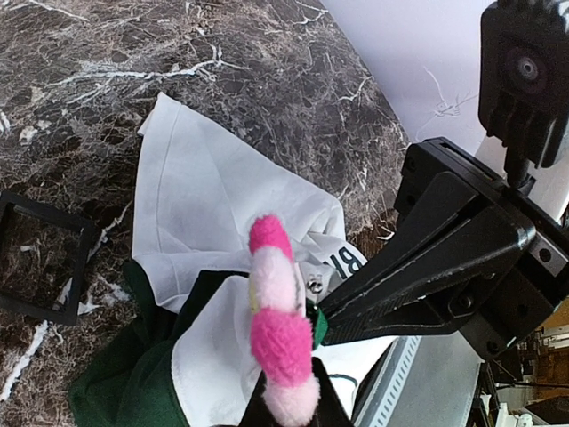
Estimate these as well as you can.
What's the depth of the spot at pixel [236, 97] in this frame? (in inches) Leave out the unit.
12.2
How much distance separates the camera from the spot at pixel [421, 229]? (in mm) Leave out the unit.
102
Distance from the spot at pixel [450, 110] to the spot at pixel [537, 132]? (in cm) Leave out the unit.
62.1
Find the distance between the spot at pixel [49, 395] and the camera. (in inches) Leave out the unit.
5.2
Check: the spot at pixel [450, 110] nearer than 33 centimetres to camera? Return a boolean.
False
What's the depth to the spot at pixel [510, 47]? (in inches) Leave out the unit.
2.7
